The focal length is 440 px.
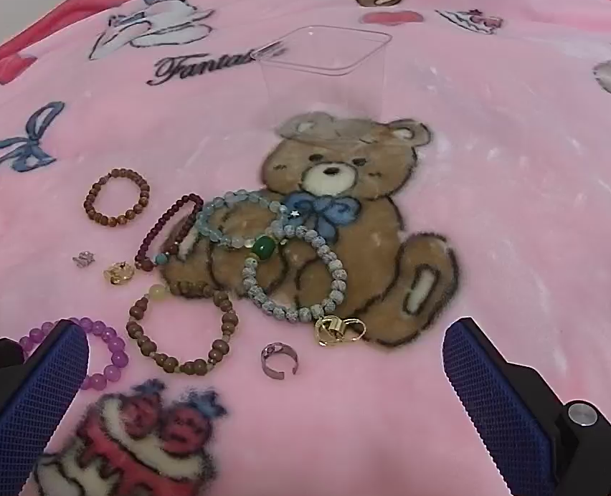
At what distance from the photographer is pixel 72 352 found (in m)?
0.099

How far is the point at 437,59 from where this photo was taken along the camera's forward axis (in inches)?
16.89

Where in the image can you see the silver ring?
(280, 360)

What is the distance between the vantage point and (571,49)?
42.6 centimetres

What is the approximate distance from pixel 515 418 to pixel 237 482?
0.152 metres

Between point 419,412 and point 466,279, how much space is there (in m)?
0.087

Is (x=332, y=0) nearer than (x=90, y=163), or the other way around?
(x=90, y=163)

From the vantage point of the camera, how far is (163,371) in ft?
0.756

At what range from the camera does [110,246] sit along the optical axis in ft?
0.988

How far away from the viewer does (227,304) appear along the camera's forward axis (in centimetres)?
25.4

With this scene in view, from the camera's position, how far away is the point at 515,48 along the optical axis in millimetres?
437

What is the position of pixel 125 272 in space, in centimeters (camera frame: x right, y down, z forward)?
(-12.1, 1.8, 28.2)

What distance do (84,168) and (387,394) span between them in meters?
0.329

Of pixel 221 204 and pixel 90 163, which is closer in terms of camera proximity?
pixel 221 204

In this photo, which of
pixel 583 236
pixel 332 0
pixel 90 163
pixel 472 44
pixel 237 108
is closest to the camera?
pixel 583 236

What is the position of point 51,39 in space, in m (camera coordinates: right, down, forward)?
(-0.425, -0.347, 0.594)

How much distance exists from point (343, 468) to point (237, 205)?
19.8cm

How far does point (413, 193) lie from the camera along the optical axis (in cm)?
30.4
